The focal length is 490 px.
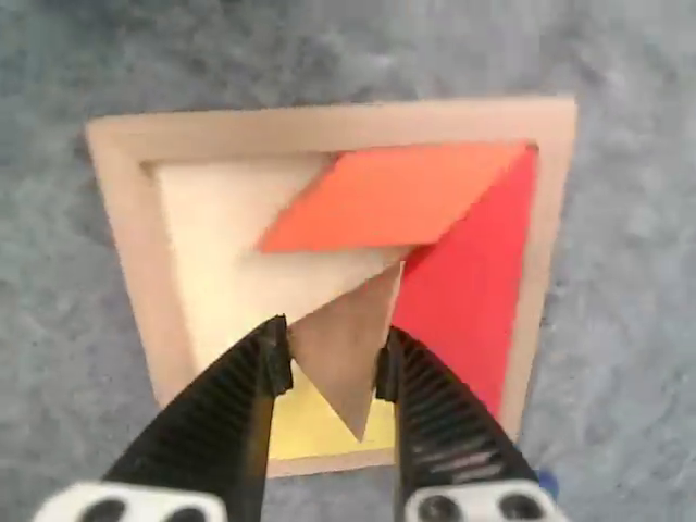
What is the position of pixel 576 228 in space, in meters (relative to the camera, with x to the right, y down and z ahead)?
(0.068, -0.010, 0.152)

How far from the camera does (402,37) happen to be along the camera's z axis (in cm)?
12.2

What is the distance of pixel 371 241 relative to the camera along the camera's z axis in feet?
0.437

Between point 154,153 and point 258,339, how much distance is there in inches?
2.01

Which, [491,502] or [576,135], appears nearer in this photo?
[491,502]

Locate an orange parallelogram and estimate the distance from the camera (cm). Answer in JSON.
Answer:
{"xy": [396, 195], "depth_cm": 13.0}

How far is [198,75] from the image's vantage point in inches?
4.69

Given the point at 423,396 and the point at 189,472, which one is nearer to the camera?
the point at 189,472

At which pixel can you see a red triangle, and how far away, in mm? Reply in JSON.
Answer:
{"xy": [468, 294], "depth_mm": 145}

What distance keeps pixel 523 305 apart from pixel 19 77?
5.76 inches

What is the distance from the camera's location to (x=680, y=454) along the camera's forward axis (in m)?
0.206

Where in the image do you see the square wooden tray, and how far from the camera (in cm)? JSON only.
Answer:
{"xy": [149, 271], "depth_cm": 13.0}

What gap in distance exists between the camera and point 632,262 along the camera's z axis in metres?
0.161

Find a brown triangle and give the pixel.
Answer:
(345, 386)

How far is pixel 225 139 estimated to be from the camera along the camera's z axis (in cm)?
12.0

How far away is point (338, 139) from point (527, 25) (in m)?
0.057

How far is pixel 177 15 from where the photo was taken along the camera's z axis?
11.3 centimetres

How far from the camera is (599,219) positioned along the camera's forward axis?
0.152m

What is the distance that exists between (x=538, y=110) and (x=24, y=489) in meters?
0.201

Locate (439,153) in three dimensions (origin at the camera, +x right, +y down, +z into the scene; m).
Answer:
(0.021, -0.028, 0.128)

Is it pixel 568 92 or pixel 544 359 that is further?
pixel 544 359
